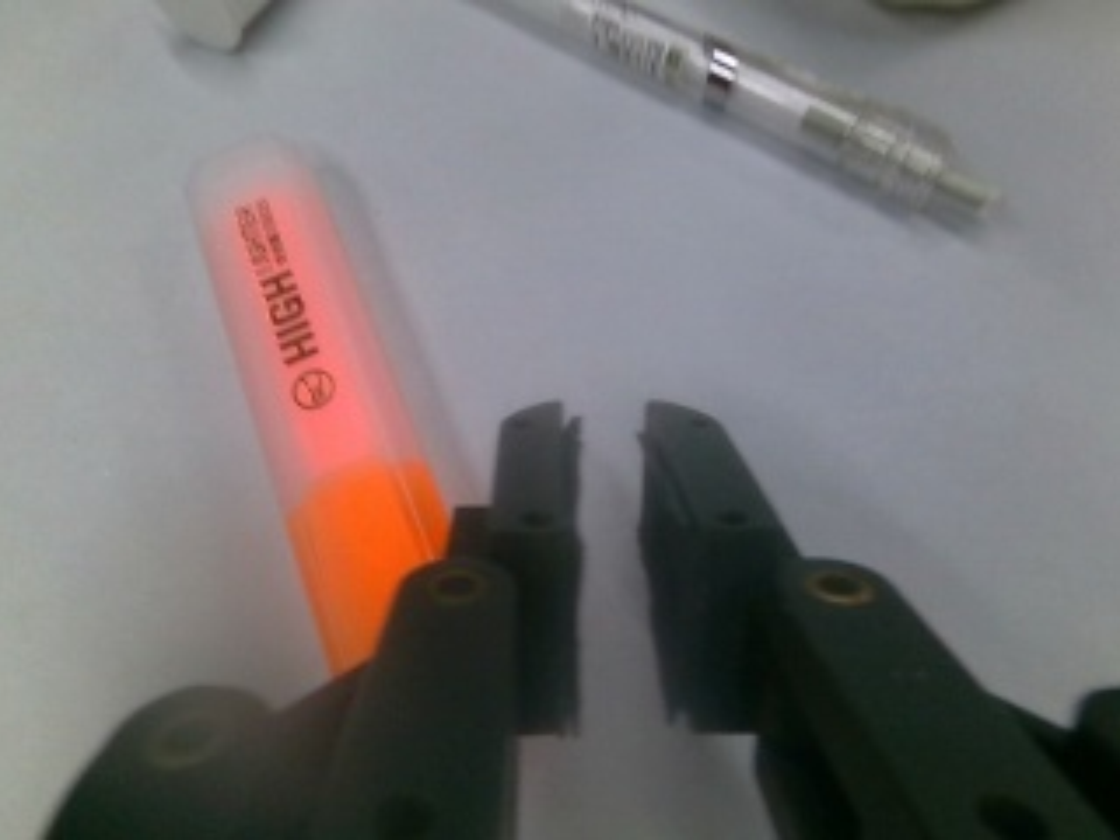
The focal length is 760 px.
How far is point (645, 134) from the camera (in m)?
0.157
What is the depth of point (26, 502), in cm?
14.0
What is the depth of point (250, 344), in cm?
13.4
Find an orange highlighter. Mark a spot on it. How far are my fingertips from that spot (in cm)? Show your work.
Where the fingertips would meet: pixel (597, 463), depth ≈ 11.2 cm
Orange highlighter: pixel (351, 470), depth ≈ 11.9 cm
Forward = object depth - fingertip depth = 11.9 - 11.2 = 0.7 cm
Right of the fingertips ≈ -3.8 cm
Down from the fingertips ≈ 0.2 cm
Distance = √(forward² + right² + down²) = √(0.7² + (-3.8)² + 0.2²) = 3.9 cm
